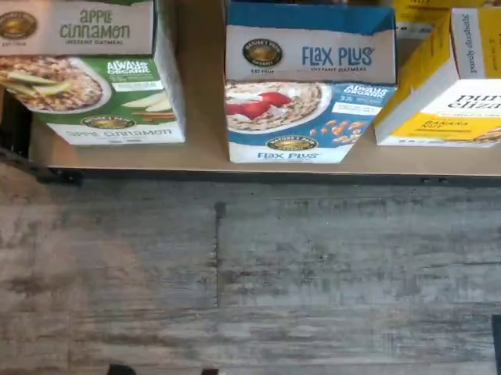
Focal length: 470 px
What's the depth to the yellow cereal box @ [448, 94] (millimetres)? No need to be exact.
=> 367 millimetres
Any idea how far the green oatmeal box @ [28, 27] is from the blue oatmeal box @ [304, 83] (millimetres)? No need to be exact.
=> 198 millimetres
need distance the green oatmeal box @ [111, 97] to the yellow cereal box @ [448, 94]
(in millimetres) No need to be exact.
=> 268 millimetres
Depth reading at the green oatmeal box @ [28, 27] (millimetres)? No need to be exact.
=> 332 millimetres
